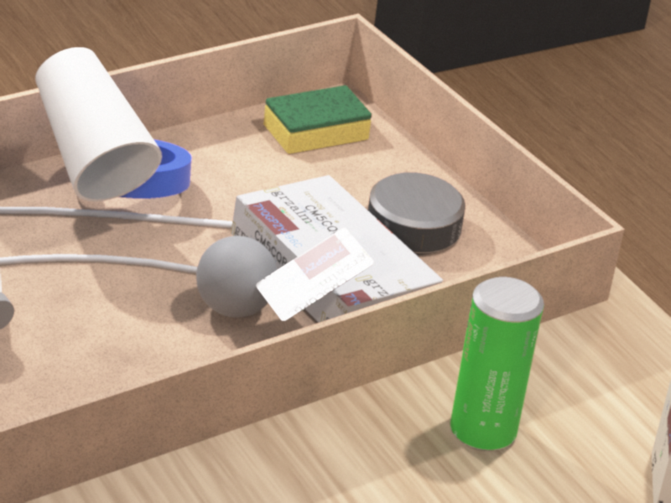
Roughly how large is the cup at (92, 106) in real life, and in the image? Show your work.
Actual size ≈ 13.0 cm
Endpoints: (71, 48), (125, 193)
Apparent size = sqrt((125 - 71)^2 + (193 - 48)^2) = 155 px
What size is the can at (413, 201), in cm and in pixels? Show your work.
Actual size ≈ 8.6 cm
Endpoints: (387, 177), (456, 241)
Apparent size = sqrt((456 - 387)^2 + (241 - 177)^2) = 94 px
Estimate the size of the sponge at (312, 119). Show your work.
Actual size ≈ 9.7 cm
Endpoints: (266, 128), (369, 110)
Apparent size = sqrt((369 - 266)^2 + (128 - 110)^2) = 105 px
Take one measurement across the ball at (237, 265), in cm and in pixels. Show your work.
Actual size ≈ 6.4 cm
Endpoints: (224, 314), (246, 237)
Apparent size = sqrt((246 - 224)^2 + (314 - 237)^2) = 80 px
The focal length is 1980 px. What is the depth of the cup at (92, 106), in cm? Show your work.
Distance = focal length * actual size / apparent size = 1980 * 13.0 / 155 = 166.1 cm
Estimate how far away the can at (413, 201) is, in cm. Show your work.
Distance = focal length * actual size / apparent size = 1980 * 8.6 / 94 = 181.1 cm
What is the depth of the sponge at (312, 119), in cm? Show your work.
Distance = focal length * actual size / apparent size = 1980 * 9.7 / 105 = 182.9 cm
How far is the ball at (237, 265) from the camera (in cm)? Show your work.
Distance = focal length * actual size / apparent size = 1980 * 6.4 / 80 = 158.4 cm
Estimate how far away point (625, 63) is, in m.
3.498
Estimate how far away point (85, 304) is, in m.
1.622
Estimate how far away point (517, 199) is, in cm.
177.2
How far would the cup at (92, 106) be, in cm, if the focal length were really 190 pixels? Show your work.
Distance = focal length * actual size / apparent size = 190 * 13.0 / 155 = 15.9 cm
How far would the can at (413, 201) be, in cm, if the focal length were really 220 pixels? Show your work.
Distance = focal length * actual size / apparent size = 220 * 8.6 / 94 = 20.1 cm
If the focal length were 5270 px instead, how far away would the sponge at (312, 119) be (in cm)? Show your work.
Distance = focal length * actual size / apparent size = 5270 * 9.7 / 105 = 486.8 cm
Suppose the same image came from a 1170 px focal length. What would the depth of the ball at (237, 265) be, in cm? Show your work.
Distance = focal length * actual size / apparent size = 1170 * 6.4 / 80 = 93.6 cm
